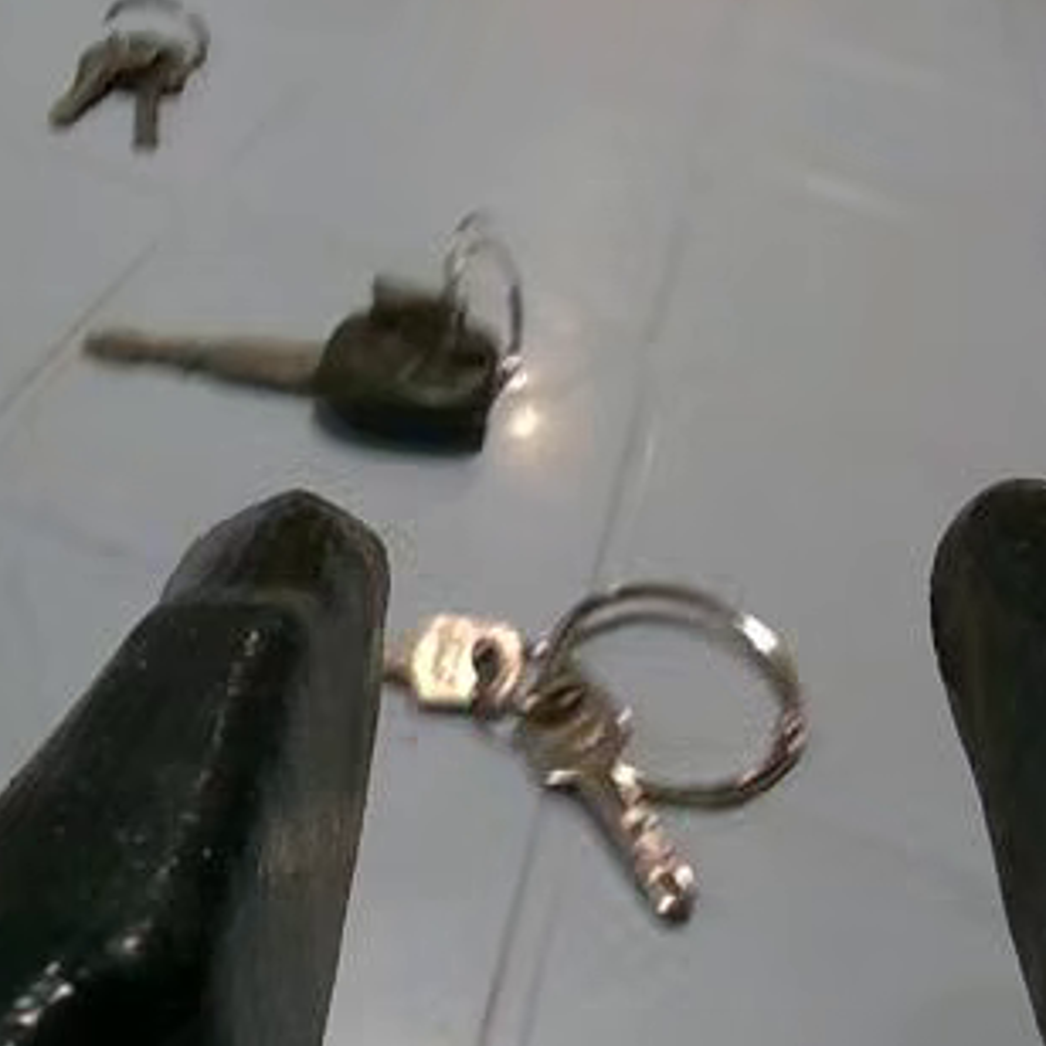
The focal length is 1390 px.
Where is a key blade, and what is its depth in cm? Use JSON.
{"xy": [266, 365], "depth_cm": 28.0}
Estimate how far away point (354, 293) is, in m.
0.312
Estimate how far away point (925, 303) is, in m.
0.358
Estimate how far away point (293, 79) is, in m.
0.396
